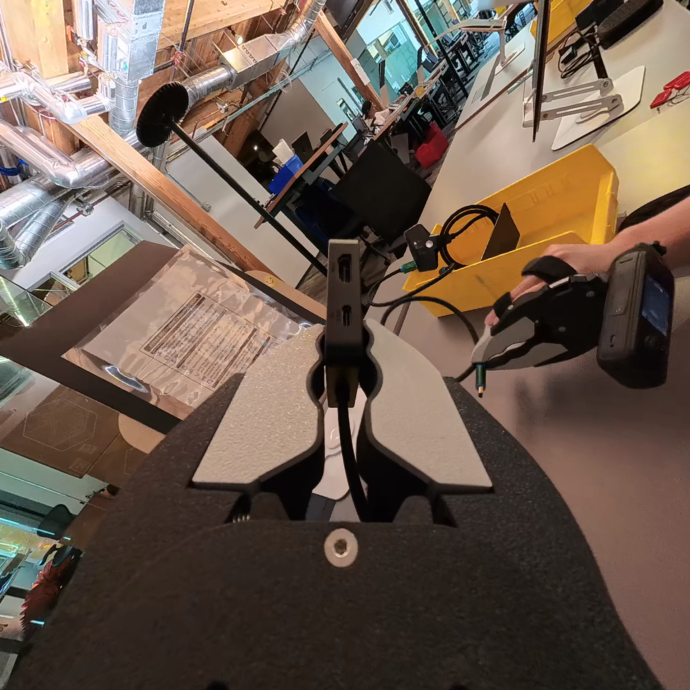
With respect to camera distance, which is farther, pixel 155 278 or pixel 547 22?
pixel 547 22

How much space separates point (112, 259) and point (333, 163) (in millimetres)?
3150

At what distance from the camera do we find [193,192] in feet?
15.839

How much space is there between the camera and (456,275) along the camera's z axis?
479 mm

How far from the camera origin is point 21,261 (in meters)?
2.535

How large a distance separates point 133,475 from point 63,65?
3651 millimetres

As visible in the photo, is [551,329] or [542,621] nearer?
[542,621]

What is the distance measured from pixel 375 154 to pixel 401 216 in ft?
1.246

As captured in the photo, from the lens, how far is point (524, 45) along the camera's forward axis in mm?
1687

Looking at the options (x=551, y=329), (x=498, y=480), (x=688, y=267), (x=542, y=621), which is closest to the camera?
(x=542, y=621)

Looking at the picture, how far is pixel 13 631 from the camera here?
3.653m

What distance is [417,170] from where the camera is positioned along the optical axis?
15.721 ft

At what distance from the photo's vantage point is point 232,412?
80mm

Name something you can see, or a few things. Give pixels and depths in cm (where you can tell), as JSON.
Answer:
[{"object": "yellow bin", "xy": [523, 239]}, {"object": "grey counter", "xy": [582, 467], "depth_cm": 28.2}, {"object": "dark switch", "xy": [343, 298], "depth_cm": 10.6}]

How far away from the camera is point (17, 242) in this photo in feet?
8.356

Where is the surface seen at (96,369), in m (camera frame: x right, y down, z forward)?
(-0.322, 0.032, 0.375)

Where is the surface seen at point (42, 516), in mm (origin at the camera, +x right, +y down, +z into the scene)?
(-4709, 2663, 4503)

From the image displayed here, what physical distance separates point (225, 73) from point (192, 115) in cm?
115.0
